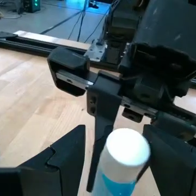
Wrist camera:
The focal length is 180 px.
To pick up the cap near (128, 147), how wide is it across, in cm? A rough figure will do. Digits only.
2
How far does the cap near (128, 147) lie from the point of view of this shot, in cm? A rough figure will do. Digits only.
8
